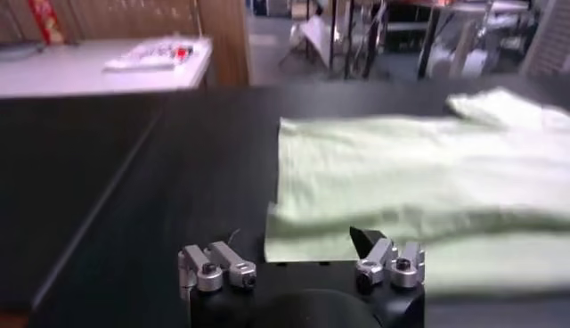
Question: is pixel [455, 310] more distant from the lens than pixel [201, 37]
A) No
B) Yes
Answer: A

Question: is pixel [443, 209] more distant from the lens than pixel [144, 270]
A) No
B) Yes
Answer: B

Question: is pixel [173, 20] more distant from the lens than pixel [374, 108]
A) No
B) Yes
Answer: B

Question: How far back from the lens is pixel [286, 128]?
A) 102 centimeters
B) 208 centimeters
C) 50 centimeters
D) 423 centimeters
Answer: C

Question: distance from pixel [455, 310] to pixel [144, 270]?
A) 98 centimeters
B) 29 centimeters
C) 65 centimeters
D) 43 centimeters
Answer: B

